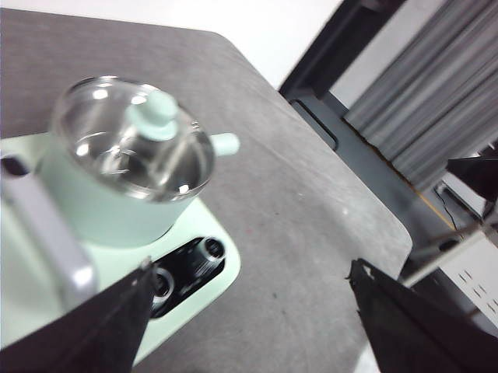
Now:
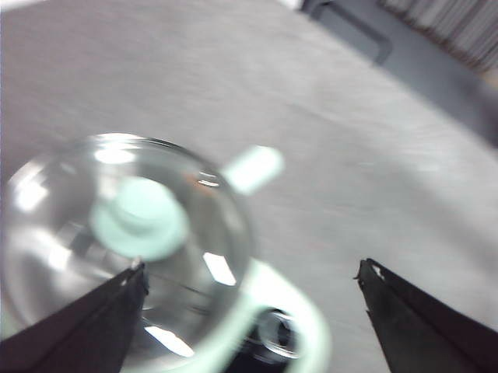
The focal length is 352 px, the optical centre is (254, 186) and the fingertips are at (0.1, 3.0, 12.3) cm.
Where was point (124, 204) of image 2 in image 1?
[148, 103]
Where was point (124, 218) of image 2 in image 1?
[147, 109]
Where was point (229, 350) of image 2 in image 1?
[170, 246]
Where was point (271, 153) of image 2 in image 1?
[236, 140]
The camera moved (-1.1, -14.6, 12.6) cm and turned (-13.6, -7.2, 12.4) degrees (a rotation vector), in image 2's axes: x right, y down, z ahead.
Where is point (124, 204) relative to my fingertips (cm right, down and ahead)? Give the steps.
Match in image 1: (148, 103)
Lens distortion: small
Corrected for the turn = (148, 103) rotated by (13.6, 7.2, -12.4) degrees = (163, 35)
Disparity in y = 35 − 204 = -169 px
Pixels from centre = 35 − 186 = -151 px
Depth = (focal length × move down − pixels from centre × move ahead) / disparity = (352 × (-14.6) − (-151) × 12.6) / (-169) = (-5139.2 − (-1902.6)) / (-169) = -3236.6 / (-169) = 19.2 cm
Right of the camera = (x − centre x) × depth / focal length = (124 − 254) × 19.2 / 352 = -7.1 cm
Down from the camera = (y − centre y) × depth / focal length = (204 − 186) × 19.2 / 352 = 1.0 cm
From the fingertips = (right, down, depth) − fingertips = (-7.1, 1.0, 19.2) − (0.1, 3.0, 12.3) = (-7.2, -2.0, 6.9) cm
Would closing now pinch that exact spot? no
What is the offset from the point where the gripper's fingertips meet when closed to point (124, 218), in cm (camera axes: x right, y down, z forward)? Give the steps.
Match in image 1: (147, 109)
Lens distortion: small
Corrected for the turn = (147, 109) rotated by (13.6, 7.2, -12.4) degrees = (164, 42)
Disparity in y = 42 − 218 = -176 px
Pixels from centre = 42 − 186 = -144 px
Depth = (focal length × move down − pixels from centre × move ahead) / disparity = (352 × (-14.6) − (-144) × 12.6) / (-176) = (-5139.2 − (-1814.4)) / (-176) = -3324.8 / (-176) = 18.9 cm
Right of the camera = (x − centre x) × depth / focal length = (124 − 254) × 18.9 / 352 = -7.0 cm
Down from the camera = (y − centre y) × depth / focal length = (218 − 186) × 18.9 / 352 = 1.7 cm
From the fingertips = (right, down, depth) − fingertips = (-7.0, 1.7, 18.9) − (0.1, 3.0, 12.3) = (-7.1, -1.3, 6.6) cm
Would closing now pinch that exact spot? no
